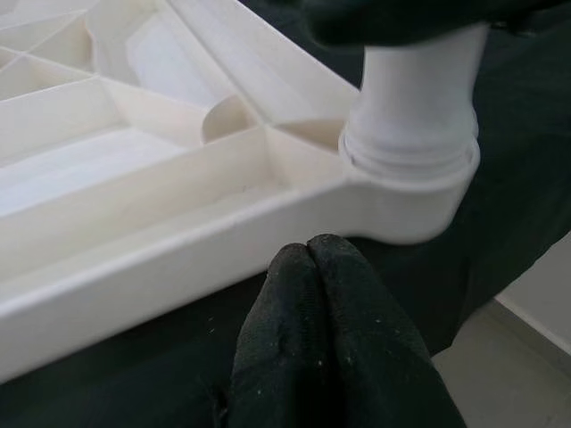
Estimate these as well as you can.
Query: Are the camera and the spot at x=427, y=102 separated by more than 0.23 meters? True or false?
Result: False.
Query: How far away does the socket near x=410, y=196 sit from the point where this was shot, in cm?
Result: 14.2 centimeters.
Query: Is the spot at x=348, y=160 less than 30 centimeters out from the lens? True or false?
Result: True.
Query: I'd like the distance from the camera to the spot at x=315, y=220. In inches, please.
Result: 5.6 inches.
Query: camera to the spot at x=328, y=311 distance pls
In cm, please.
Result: 6.7 centimeters.
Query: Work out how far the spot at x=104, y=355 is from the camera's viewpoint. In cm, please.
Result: 13.5 centimeters.
